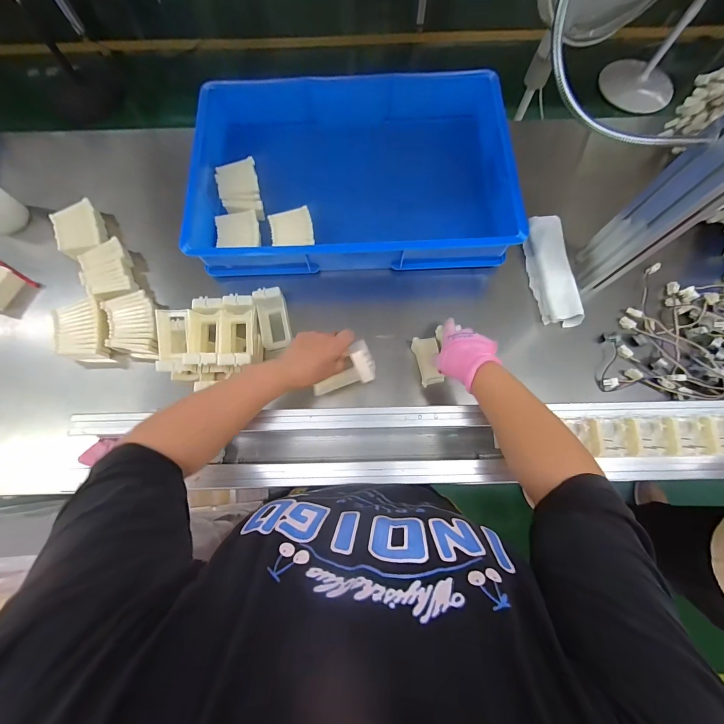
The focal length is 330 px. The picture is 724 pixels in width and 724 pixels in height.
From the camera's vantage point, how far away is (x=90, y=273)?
62.9cm

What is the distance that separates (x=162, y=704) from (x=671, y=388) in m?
0.780

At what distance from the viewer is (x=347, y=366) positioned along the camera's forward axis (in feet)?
1.622

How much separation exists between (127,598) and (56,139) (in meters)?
1.433

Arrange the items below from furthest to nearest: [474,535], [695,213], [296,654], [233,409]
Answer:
[695,213]
[233,409]
[474,535]
[296,654]

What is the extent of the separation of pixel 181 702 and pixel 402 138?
33.87 inches

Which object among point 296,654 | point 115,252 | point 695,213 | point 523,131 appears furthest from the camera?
point 523,131

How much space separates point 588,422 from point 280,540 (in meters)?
0.415

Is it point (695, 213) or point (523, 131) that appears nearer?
point (695, 213)

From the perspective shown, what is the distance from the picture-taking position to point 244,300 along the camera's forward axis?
1.865 ft

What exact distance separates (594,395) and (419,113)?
685 mm

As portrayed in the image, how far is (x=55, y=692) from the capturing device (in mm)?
148

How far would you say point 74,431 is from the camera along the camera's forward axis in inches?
17.77

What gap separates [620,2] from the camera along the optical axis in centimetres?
73.9

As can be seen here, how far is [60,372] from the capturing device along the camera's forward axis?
60.4 centimetres

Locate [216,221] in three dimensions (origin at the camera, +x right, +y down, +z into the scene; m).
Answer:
(-0.290, -0.280, 0.652)

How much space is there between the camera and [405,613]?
0.219m

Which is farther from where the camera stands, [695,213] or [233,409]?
[695,213]

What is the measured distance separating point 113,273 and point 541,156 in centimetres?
123.0

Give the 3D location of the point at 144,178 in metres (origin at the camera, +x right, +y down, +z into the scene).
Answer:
(-0.896, -0.756, 1.347)

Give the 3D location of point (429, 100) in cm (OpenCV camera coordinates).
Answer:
(14.2, -55.2, 69.0)

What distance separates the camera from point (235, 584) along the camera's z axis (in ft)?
0.714

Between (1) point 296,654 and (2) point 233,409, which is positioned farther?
(2) point 233,409
